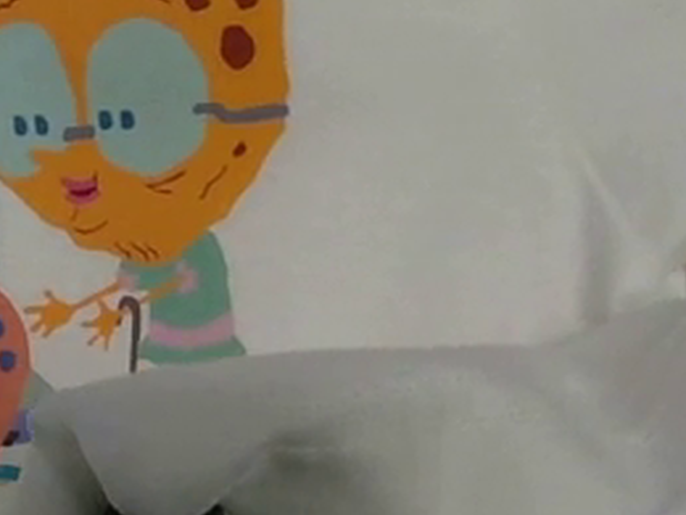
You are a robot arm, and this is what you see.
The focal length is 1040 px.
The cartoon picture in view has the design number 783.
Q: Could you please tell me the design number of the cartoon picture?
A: The design number of the cartoon picture is 783.
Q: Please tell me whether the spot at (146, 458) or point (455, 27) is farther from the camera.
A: point (455, 27)
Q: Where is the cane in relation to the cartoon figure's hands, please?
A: Under one of the hands
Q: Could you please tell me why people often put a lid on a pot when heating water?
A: A lid keeps heat and steam in, so the water heats up faster.
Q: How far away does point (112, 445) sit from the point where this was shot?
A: 0.133 m
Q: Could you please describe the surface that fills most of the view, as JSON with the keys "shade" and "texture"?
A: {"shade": "pale grey-white", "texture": "smooth with some soft folds"}
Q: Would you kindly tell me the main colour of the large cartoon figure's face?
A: Orange
